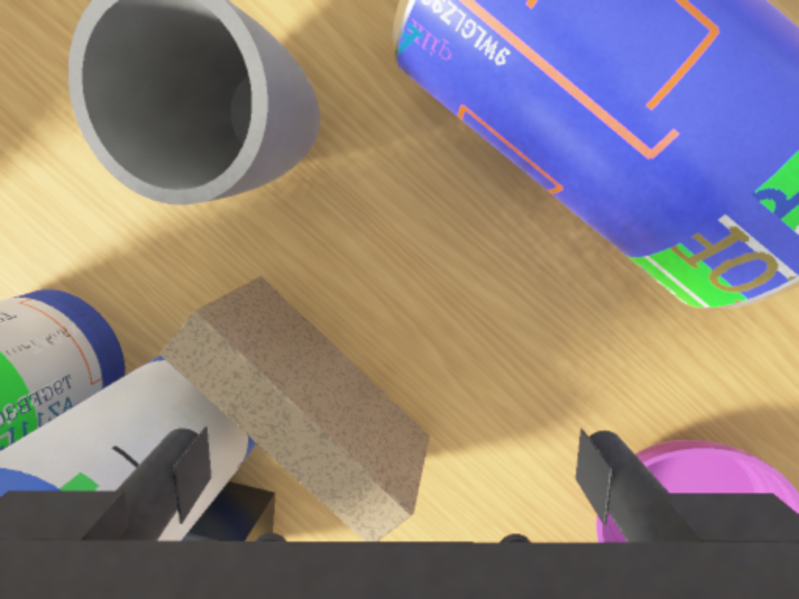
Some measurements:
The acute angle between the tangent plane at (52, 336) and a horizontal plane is 90°.
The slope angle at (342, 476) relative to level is 0°.
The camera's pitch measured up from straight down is 19°.
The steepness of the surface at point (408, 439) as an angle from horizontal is 90°.
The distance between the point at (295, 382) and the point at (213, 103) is 10.6 cm.
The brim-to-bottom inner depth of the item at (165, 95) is 6.3 cm.
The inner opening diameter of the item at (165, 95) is 4.7 cm.
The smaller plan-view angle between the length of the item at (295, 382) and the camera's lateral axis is 43°.
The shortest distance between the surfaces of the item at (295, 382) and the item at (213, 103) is 3.8 cm.
